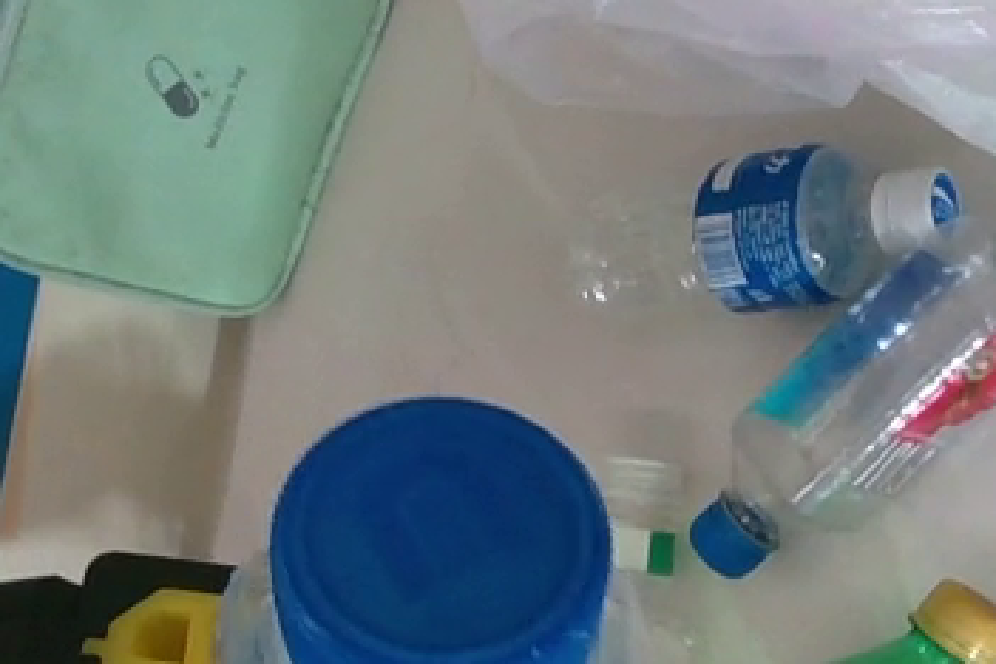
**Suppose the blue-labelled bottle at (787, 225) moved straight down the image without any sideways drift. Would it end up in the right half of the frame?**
yes

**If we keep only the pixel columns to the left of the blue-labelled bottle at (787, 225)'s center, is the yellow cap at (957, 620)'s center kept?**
no

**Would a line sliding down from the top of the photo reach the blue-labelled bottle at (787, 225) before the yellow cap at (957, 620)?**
yes

